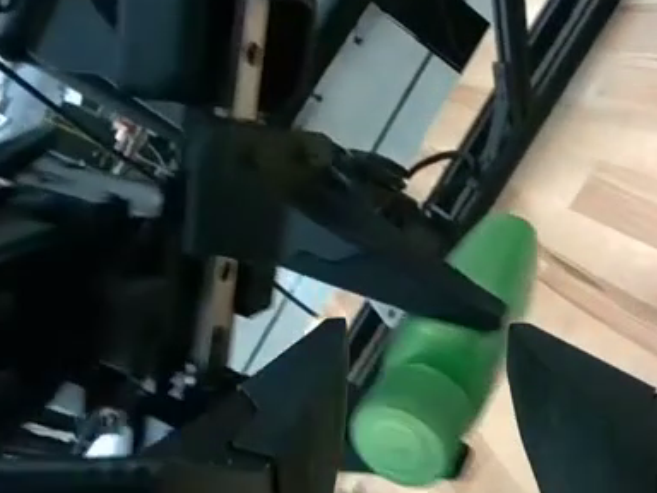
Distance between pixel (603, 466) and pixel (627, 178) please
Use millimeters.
365 mm.
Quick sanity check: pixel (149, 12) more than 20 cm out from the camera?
No.
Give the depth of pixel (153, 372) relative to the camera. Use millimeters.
153 mm.
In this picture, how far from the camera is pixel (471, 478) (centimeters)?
38.8 cm.
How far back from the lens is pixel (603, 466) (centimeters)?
6.7 cm.
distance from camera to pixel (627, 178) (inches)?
14.8 in.
